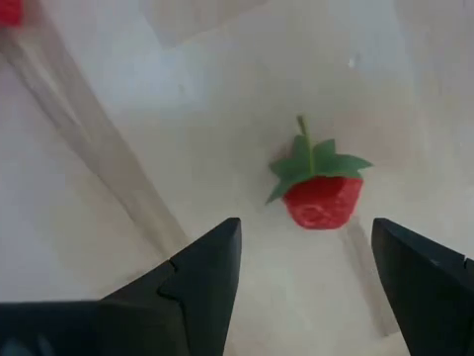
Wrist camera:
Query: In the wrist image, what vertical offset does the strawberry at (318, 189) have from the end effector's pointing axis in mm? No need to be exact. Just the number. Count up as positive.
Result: 8
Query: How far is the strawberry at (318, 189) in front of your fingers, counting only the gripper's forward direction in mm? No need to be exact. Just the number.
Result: 18
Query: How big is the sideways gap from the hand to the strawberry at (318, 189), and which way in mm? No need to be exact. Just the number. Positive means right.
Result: 2
